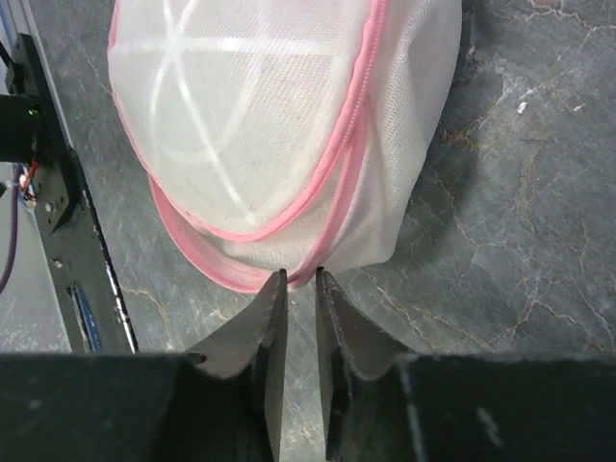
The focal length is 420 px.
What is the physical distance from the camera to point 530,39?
0.435ft

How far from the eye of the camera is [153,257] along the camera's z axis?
0.293 meters

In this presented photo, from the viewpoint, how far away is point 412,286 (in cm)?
16.6

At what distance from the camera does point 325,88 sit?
122 mm

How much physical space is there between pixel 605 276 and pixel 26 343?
0.576m

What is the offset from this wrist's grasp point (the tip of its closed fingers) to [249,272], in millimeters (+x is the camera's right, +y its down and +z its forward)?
(-23, 1, 33)

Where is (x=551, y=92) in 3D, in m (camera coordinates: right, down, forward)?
(0.077, -0.043, 0.130)

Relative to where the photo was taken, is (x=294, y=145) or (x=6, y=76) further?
(x=6, y=76)

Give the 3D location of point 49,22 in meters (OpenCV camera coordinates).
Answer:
(-0.241, -0.195, 0.385)

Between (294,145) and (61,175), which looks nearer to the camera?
(294,145)

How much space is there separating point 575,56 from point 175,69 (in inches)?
5.30

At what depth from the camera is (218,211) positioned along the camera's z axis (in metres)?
0.169

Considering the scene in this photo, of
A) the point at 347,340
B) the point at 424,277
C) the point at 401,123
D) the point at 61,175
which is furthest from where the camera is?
the point at 61,175

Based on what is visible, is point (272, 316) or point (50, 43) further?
point (50, 43)

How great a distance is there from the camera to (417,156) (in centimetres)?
13.4

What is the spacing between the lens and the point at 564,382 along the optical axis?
0.033 meters

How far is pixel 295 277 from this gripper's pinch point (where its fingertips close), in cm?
0.4

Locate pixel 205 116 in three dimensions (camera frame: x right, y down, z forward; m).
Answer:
(-0.037, -0.042, 0.152)

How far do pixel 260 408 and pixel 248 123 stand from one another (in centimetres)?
10.1

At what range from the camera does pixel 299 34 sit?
12.5 centimetres

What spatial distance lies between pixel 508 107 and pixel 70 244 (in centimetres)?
37.8

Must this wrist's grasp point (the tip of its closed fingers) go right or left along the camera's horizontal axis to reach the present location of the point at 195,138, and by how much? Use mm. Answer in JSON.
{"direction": "left", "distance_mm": 40}

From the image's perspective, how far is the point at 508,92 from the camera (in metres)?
0.138

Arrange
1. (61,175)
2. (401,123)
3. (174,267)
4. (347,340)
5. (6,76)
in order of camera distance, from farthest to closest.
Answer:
(6,76) → (61,175) → (174,267) → (401,123) → (347,340)

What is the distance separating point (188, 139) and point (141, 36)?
0.049 meters

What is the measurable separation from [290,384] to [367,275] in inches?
3.05

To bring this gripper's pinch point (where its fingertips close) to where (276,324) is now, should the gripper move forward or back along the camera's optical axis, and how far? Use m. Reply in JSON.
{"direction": "back", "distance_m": 0.051}
